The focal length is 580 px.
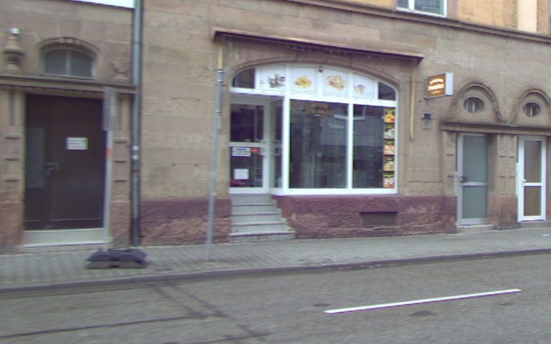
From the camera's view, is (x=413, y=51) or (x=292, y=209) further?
(x=413, y=51)

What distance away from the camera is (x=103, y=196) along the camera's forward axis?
11.1 m

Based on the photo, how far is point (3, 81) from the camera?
1001cm

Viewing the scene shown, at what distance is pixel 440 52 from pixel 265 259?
712 cm

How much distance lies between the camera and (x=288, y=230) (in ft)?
39.3

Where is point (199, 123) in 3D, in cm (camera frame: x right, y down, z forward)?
(-144, -90, 1141)

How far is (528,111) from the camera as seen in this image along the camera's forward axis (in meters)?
15.2

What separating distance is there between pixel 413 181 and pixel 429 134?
3.83ft

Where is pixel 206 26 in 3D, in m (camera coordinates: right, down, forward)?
(-1.31, -2.68, 11.39)

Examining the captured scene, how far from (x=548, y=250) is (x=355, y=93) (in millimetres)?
5171

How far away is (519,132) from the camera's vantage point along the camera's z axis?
15.0m

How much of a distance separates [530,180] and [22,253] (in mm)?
12170

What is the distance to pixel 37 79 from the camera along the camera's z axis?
10124 mm

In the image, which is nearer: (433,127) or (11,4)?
(11,4)

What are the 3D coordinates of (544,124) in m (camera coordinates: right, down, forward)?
(7.14, -1.20, 14.84)

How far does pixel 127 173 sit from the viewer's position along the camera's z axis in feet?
35.6

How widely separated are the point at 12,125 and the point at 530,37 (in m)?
12.3

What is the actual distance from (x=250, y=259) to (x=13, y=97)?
4687mm

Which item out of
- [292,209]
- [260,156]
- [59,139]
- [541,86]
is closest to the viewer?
[59,139]

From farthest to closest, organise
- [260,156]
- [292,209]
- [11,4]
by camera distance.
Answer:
[260,156] > [292,209] > [11,4]

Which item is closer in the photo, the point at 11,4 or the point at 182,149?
the point at 11,4

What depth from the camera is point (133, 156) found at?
10968mm

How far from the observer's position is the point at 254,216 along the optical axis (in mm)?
12229
